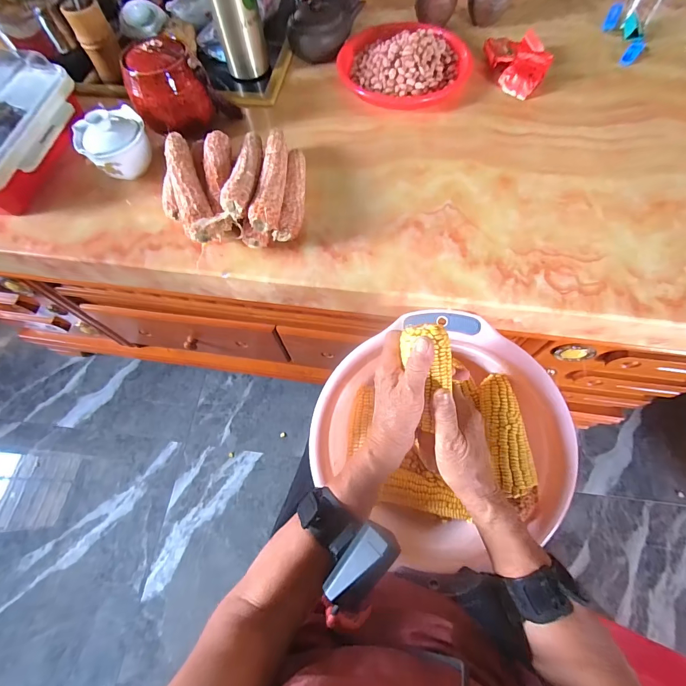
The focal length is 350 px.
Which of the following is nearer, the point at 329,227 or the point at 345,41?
the point at 329,227

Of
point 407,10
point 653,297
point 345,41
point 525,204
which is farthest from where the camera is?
point 407,10

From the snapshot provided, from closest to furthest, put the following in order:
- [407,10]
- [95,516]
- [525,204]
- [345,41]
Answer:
[525,204], [345,41], [407,10], [95,516]

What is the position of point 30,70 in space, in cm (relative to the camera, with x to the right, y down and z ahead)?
(-41.8, -36.4, 47.4)

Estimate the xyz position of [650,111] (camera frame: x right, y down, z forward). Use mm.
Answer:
(430, -324, 496)

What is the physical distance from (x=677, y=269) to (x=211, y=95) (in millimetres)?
623

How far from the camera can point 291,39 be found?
57.5 cm

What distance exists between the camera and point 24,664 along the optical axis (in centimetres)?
68.7

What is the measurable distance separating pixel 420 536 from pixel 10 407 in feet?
3.217

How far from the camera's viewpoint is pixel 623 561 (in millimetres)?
759

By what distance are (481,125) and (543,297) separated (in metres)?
0.285

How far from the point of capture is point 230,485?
82.8 cm

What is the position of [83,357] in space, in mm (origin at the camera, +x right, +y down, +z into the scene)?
(-673, 39, 921)

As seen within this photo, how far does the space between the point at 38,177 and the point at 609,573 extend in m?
1.224

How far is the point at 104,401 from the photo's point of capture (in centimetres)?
87.8

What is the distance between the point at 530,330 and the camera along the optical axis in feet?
1.384

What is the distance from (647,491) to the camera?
810 mm

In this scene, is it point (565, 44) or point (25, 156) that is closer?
point (25, 156)

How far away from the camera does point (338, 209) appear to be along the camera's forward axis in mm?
459

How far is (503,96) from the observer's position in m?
0.528

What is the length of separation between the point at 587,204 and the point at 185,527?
94.2 cm

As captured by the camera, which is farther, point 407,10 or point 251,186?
point 407,10

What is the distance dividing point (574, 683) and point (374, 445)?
235 mm
